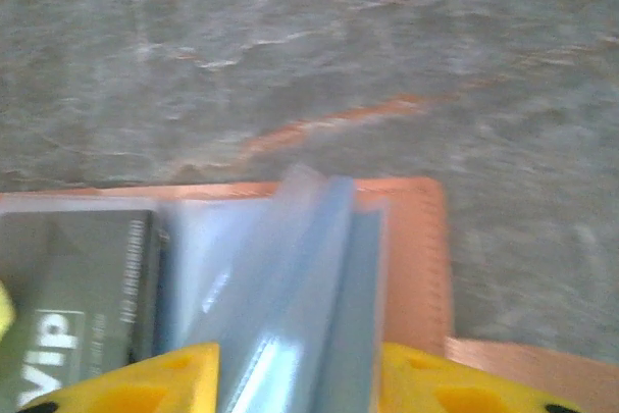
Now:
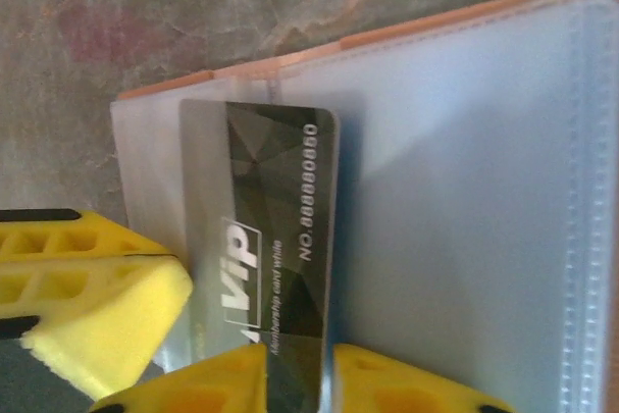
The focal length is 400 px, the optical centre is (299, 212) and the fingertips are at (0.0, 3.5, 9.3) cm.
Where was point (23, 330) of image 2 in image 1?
out of view
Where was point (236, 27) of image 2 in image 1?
[126, 152]
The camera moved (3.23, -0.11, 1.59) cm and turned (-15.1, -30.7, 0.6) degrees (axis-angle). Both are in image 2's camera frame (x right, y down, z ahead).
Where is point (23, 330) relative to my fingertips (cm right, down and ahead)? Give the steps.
In image 1: out of view, so can't triangulate
Depth by eye ≈ 8.5 cm
Right of the camera = (x - centre x) × depth / focal length = (23 - 299) × 8.5 / 400 = -5.9 cm
Down from the camera = (y - centre y) × depth / focal length = (330 - 212) × 8.5 / 400 = 2.5 cm
Offset = (right, down, depth) - fingertips = (-5.9, 2.5, 8.5) - (0.0, 3.5, 9.3) = (-5.9, -1.0, -0.8) cm
Between the fingers? no
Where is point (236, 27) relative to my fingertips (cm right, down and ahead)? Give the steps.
In image 1: (126, 152)
Lens distortion: small
Corrected for the turn = (126, 152) rotated by (15.1, 30.7, -0.6) degrees = (346, 45)
Parallax in x = 346 - 236 = 110 px
Pixels from centre = 346 - 299 = 47 px
Depth = (focal length × move right - pixels from centre × move ahead) / parallax = (400 × 3.23 - 47 × 1.59) / 110 = (1292 - 74.73) / 110 = 1217.27 / 110 = 11.1 cm
Right of the camera = (x - centre x) × depth / focal length = (236 - 299) × 11.1 / 400 = -1.7 cm
Down from the camera = (y - centre y) × depth / focal length = (27 - 212) × 11.1 / 400 = -5.1 cm
Offset = (right, down, depth) - fingertips = (-1.7, -5.1, 11.1) - (0.0, 3.5, 9.3) = (-1.7, -8.6, 1.8) cm
Between the fingers? no
